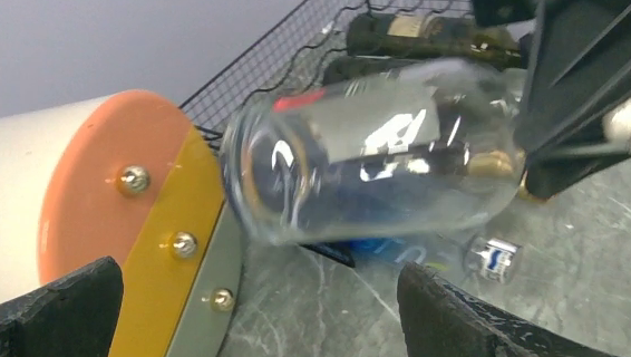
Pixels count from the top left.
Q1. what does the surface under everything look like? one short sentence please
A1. it's a grey, marbled surface with lighter veins running through it.

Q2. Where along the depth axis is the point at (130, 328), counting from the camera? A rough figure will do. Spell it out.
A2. thirty-two centimetres

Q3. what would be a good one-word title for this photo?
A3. bottles

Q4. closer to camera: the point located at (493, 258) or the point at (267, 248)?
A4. the point located at (493, 258)

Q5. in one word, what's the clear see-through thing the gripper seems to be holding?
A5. bottle

